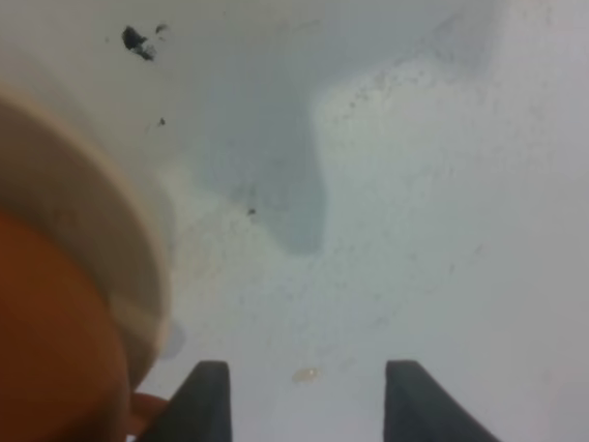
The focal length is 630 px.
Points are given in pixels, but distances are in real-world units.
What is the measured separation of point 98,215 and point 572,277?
0.13m

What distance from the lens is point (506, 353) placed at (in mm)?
194

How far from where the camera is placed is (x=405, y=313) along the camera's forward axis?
18.0 cm

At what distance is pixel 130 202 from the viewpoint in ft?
0.50

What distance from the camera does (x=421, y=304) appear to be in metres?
0.18

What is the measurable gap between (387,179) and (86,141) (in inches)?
2.87

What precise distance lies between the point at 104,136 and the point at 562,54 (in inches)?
4.27

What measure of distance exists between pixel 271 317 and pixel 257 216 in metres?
0.03

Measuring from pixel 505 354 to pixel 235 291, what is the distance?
0.09 meters

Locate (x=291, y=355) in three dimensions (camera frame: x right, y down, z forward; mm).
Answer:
(-1, 39, 182)

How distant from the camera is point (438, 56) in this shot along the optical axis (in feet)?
0.48

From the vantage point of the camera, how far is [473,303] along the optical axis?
0.18 m

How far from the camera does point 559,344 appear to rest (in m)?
0.20

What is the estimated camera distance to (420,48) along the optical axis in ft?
0.47

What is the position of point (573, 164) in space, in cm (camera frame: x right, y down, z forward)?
(7.2, -1.5, 16.5)

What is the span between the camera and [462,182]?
0.533ft

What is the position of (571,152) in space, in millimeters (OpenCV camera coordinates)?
(71, -17, 163)

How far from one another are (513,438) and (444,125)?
0.389 feet
